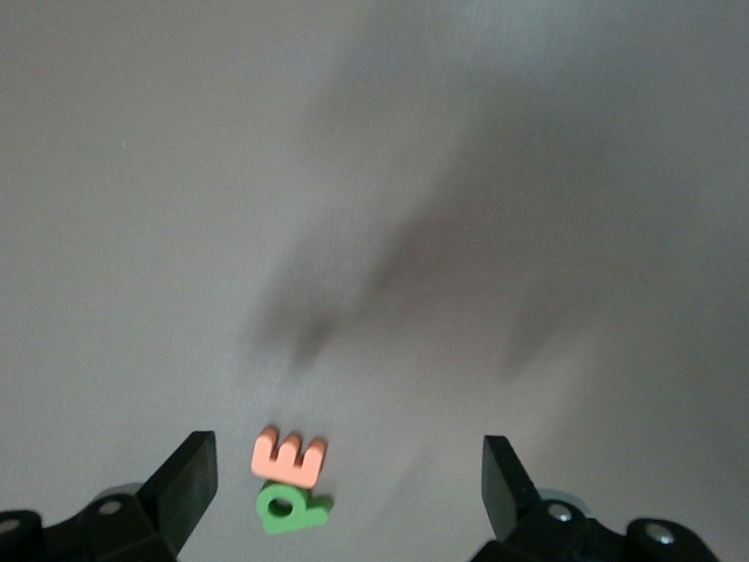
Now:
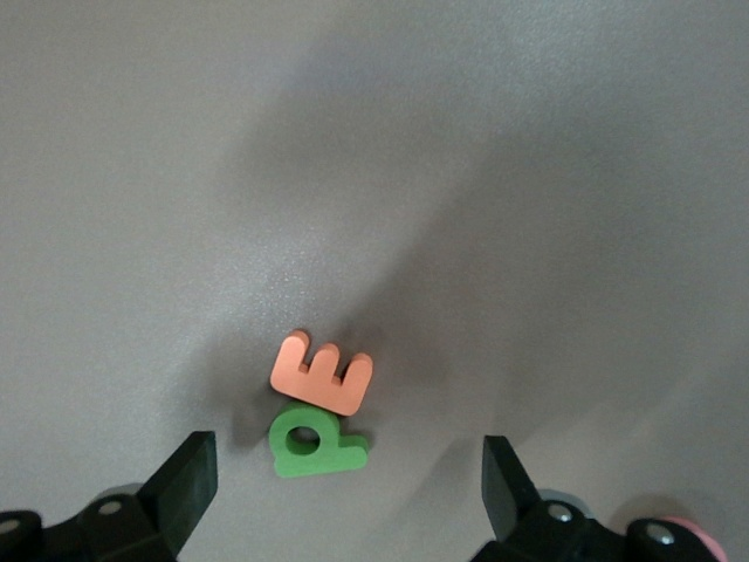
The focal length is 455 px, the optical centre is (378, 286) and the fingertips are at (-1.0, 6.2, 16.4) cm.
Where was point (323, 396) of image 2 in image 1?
[290, 475]
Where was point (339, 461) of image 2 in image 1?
[309, 519]
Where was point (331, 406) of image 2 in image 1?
[297, 482]
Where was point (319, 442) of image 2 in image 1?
[292, 507]
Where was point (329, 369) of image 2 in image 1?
[291, 456]
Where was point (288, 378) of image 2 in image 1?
[263, 466]
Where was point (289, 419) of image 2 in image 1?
[268, 494]
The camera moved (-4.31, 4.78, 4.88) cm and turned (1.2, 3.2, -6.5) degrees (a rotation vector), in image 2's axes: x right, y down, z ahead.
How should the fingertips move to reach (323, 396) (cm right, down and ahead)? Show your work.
In image 1: (290, 475)
Lens distortion: small
Without the rotation = (290, 475) rotated by (-1.2, -3.2, 6.5) degrees = (240, 476)
Parallax in x = 240 - 323 = -83 px
Pixels from centre = 240 - 378 = -138 px
Depth = (focal length * move right - pixels from centre * move ahead) / parallax = (455 * (-4.31) - (-138) * 4.88) / (-83) = (-1961.05 - (-673.44)) / (-83) = -1287.61 / (-83) = 15.5 cm
Right of the camera = (x - centre x) * depth / focal length = (323 - 378) * 15.5 / 455 = -1.9 cm
Down from the camera = (y - centre y) * depth / focal length = (396 - 286) * 15.5 / 455 = 3.7 cm
Offset = (right, down, depth) - fingertips = (-1.9, 3.7, 15.5) - (-1.0, 6.2, 16.4) = (-0.9, -2.5, -0.9) cm
Between the fingers? no
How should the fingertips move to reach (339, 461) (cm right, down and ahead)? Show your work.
In image 1: (309, 519)
Lens distortion: small
Without the rotation = (309, 519) rotated by (-1.2, -3.2, 6.5) degrees = (255, 523)
Parallax in x = 255 - 339 = -84 px
Pixels from centre = 255 - 378 = -123 px
Depth = (focal length * move right - pixels from centre * move ahead) / parallax = (455 * (-4.31) - (-123) * 4.88) / (-84) = (-1961.05 - (-600.24)) / (-84) = -1360.81 / (-84) = 16.2 cm
Right of the camera = (x - centre x) * depth / focal length = (339 - 378) * 16.2 / 455 = -1.4 cm
Down from the camera = (y - centre y) * depth / focal length = (461 - 286) * 16.2 / 455 = 6.2 cm
Offset = (right, down, depth) - fingertips = (-1.4, 6.2, 16.2) - (-1.0, 6.2, 16.4) = (-0.4, 0.0, -0.2) cm
Between the fingers? yes
